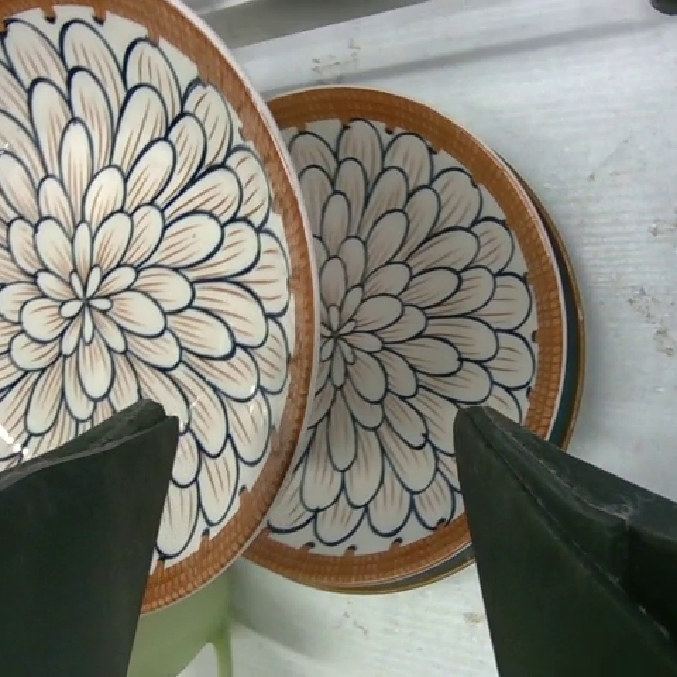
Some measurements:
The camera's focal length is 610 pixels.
State the lateral offset of the top plate seen at <61, 165> with respect to the gripper tips. It comes to 8.9cm to the left.
From the camera, how far is the top plate seen at <61, 165>? 21.3cm.
